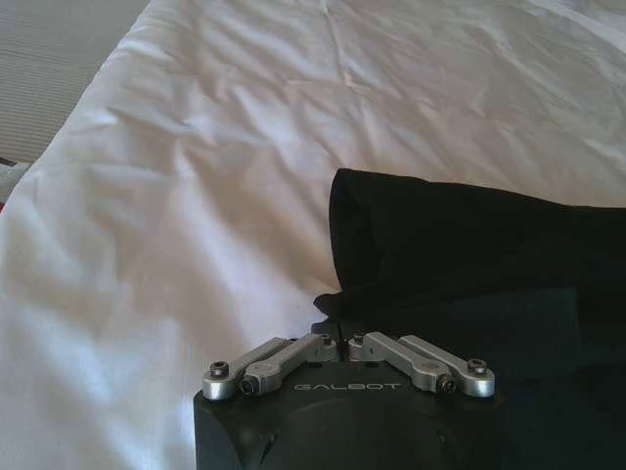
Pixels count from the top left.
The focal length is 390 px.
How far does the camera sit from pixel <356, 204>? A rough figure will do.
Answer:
32 cm.
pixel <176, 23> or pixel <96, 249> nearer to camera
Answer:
Pixel <96, 249>.
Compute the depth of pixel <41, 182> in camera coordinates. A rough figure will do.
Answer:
29 cm.
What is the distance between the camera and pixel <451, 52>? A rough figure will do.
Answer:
70 cm.
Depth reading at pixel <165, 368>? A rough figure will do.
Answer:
21 cm.
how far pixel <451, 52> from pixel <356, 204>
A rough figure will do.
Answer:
54 cm.
